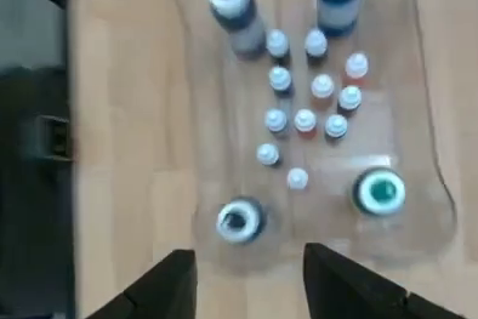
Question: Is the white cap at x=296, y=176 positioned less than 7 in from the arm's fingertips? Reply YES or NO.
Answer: NO.

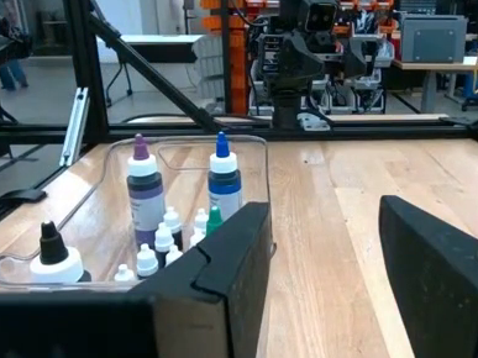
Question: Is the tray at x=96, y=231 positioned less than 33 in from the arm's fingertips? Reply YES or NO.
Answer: YES.

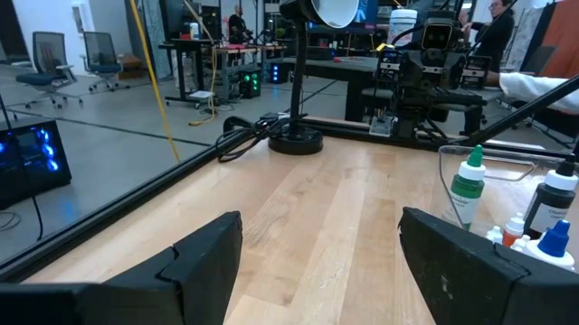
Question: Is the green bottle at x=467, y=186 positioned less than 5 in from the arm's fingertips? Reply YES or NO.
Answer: NO.

